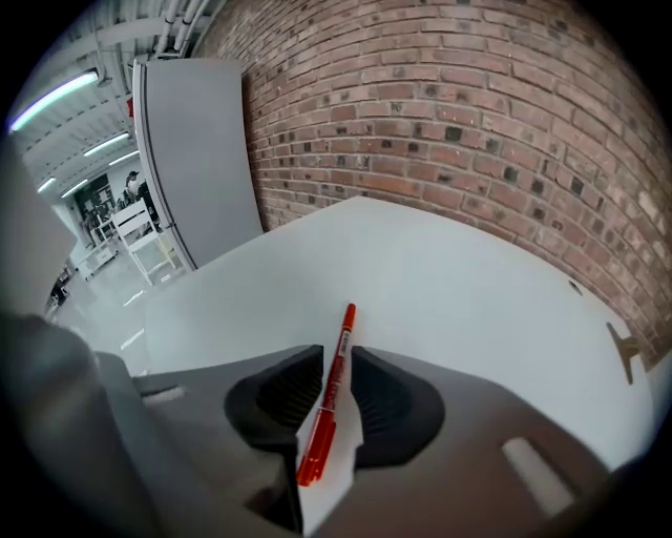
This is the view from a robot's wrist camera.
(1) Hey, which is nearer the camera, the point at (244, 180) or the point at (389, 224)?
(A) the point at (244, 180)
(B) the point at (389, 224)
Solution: (B)
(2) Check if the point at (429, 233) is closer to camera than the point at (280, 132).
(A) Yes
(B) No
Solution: (A)
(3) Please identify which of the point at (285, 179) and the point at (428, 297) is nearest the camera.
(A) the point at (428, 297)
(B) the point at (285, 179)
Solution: (A)
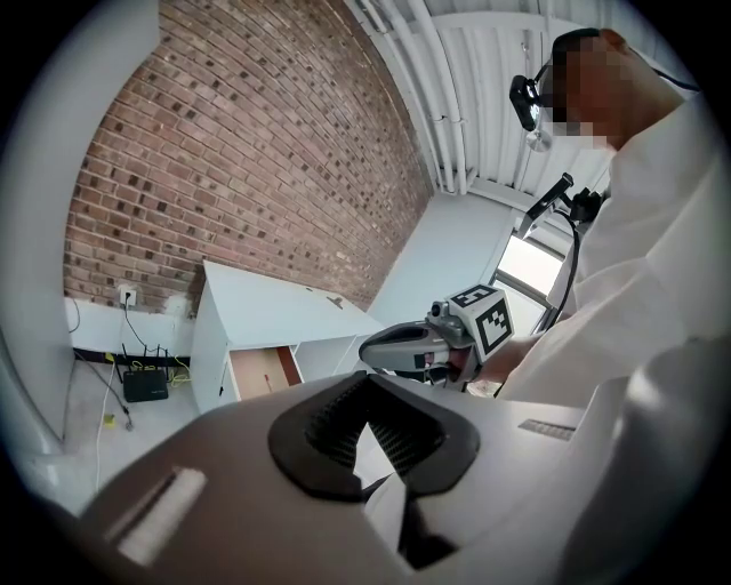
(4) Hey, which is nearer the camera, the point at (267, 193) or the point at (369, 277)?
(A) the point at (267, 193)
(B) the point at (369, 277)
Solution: (A)
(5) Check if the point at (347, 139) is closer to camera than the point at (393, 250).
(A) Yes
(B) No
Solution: (A)
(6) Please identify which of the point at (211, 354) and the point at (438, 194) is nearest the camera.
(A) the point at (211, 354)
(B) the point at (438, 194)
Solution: (A)
